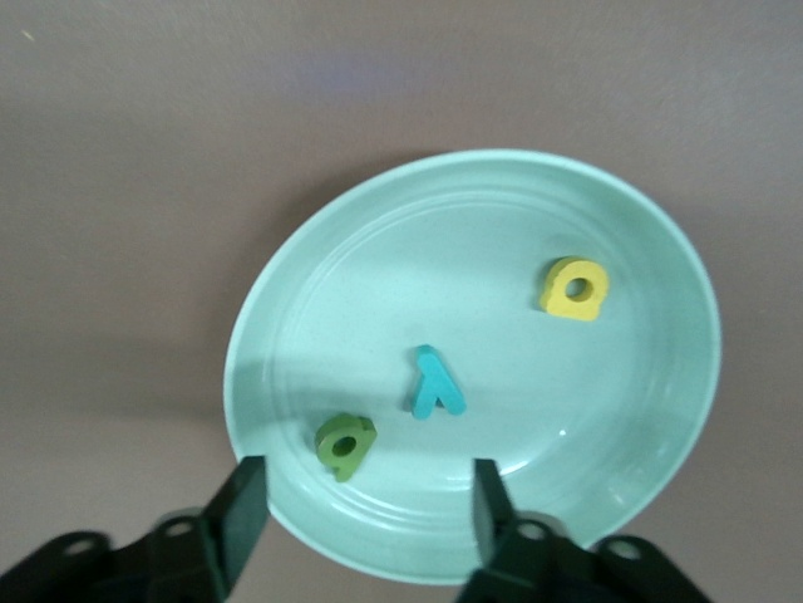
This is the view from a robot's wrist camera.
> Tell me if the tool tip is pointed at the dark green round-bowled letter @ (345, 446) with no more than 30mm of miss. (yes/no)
Yes.
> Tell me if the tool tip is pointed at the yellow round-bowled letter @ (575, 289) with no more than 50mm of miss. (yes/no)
No.
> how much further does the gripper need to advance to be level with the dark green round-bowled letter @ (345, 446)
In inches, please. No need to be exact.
2in.
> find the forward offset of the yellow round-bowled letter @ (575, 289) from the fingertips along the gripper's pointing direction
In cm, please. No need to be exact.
4cm.
